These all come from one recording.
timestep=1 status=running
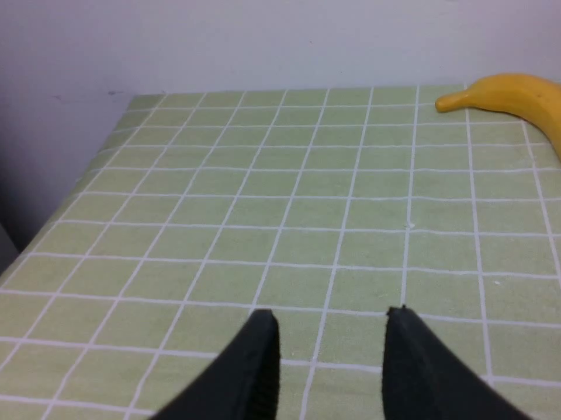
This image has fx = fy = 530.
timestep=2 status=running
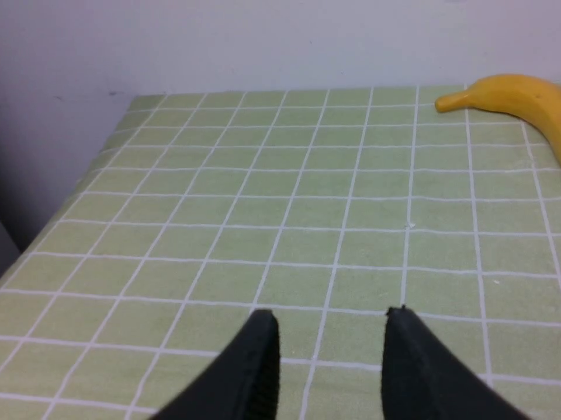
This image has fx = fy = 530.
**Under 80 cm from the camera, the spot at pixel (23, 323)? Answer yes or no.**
yes

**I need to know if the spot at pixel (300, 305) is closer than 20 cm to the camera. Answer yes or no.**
no

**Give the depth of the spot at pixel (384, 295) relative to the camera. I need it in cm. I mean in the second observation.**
roughly 32.6 cm

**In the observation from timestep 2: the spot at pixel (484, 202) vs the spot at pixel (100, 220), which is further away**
the spot at pixel (100, 220)

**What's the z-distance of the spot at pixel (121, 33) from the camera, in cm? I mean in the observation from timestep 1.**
roughly 59.4 cm

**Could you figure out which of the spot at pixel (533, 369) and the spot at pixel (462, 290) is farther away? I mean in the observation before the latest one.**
the spot at pixel (462, 290)

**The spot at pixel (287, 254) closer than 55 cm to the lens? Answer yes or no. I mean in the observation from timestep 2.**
yes

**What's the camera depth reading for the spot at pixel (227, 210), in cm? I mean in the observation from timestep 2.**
roughly 42.6 cm

